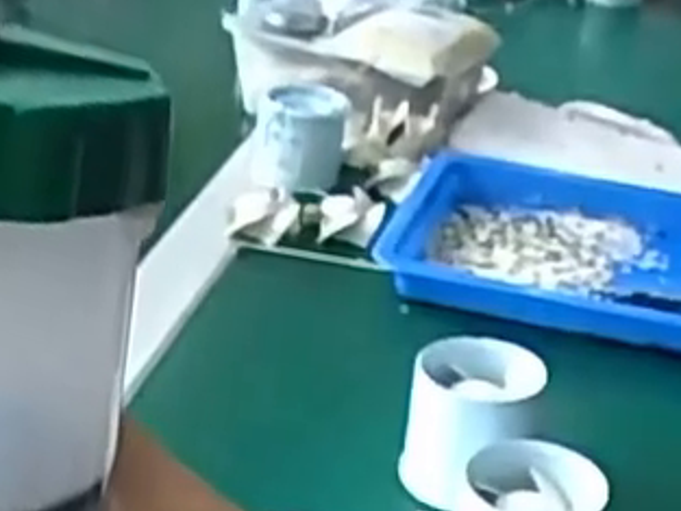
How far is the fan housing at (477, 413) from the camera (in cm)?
54.0
